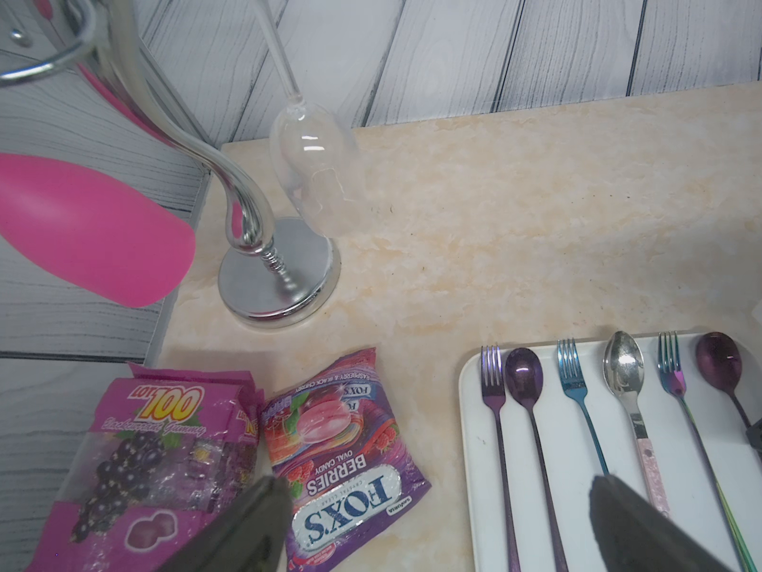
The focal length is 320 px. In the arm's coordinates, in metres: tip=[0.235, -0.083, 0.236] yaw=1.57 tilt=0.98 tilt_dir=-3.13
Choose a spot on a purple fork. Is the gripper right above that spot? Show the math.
Purple fork: pixel (491, 364)
Spot straight below the gripper: (433, 490)
Offset right in the picture: about 0.061 m
Offset up in the picture: about 0.105 m
Picture right, in the arm's axes = (cos(yaw), sin(yaw)) = (cos(1.57), sin(1.57)) = (0.001, 1.000)
Picture up, in the arm's axes = (-sin(yaw), cos(yaw)) = (-1.000, 0.001)
Move = offset right * picture right + offset up * picture up = 0.061 * (0.001, 1.000) + 0.105 * (-1.000, 0.001) = (-0.105, 0.061) m
New position = tip + move = (0.235, -0.083) + (-0.105, 0.061) = (0.130, -0.022) m
Length of the move = sqrt((-0.105)^2 + 0.061^2) = 0.121 m
Lined up (within 0.02 m)? 0.121 >= 0.02, so no
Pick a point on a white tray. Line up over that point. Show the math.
White tray: pixel (571, 457)
Spot straight below the gripper: (433, 490)
Offset right in the picture: about 0.128 m
Offset up in the picture: about 0.024 m
Picture right, in the arm's axes = (cos(yaw), sin(yaw)) = (cos(1.57), sin(1.57)) = (0.001, 1.000)
Picture up, in the arm's axes = (-sin(yaw), cos(yaw)) = (-1.000, 0.001)
Move = offset right * picture right + offset up * picture up = 0.128 * (0.001, 1.000) + 0.024 * (-1.000, 0.001) = (-0.024, 0.128) m
New position = tip + move = (0.235, -0.083) + (-0.024, 0.128) = (0.211, 0.045) m
Length of the move = sqrt((-0.024)^2 + 0.128^2) = 0.130 m
Lined up before moving (within 0.02 m)? 0.130 >= 0.02, so no
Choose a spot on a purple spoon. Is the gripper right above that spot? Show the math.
Purple spoon: pixel (717, 348)
Spot straight below the gripper: (433, 490)
Offset right in the picture: about 0.289 m
Offset up in the picture: about 0.115 m
Picture right, in the arm's axes = (cos(yaw), sin(yaw)) = (cos(1.57), sin(1.57)) = (0.001, 1.000)
Picture up, in the arm's axes = (-sin(yaw), cos(yaw)) = (-1.000, 0.001)
Move = offset right * picture right + offset up * picture up = 0.289 * (0.001, 1.000) + 0.115 * (-1.000, 0.001) = (-0.115, 0.289) m
New position = tip + move = (0.235, -0.083) + (-0.115, 0.289) = (0.120, 0.206) m
Length of the move = sqrt((-0.115)^2 + 0.289^2) = 0.311 m
Lined up (within 0.02 m)? 0.311 >= 0.02, so no
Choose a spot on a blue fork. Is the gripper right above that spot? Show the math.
Blue fork: pixel (567, 358)
Spot straight below the gripper: (433, 490)
Offset right in the picture: about 0.140 m
Offset up in the picture: about 0.110 m
Picture right, in the arm's axes = (cos(yaw), sin(yaw)) = (cos(1.57), sin(1.57)) = (0.001, 1.000)
Picture up, in the arm's axes = (-sin(yaw), cos(yaw)) = (-1.000, 0.001)
Move = offset right * picture right + offset up * picture up = 0.140 * (0.001, 1.000) + 0.110 * (-1.000, 0.001) = (-0.110, 0.140) m
New position = tip + move = (0.235, -0.083) + (-0.110, 0.140) = (0.125, 0.057) m
Length of the move = sqrt((-0.110)^2 + 0.140^2) = 0.178 m
Lined up (within 0.02 m)? 0.178 >= 0.02, so no
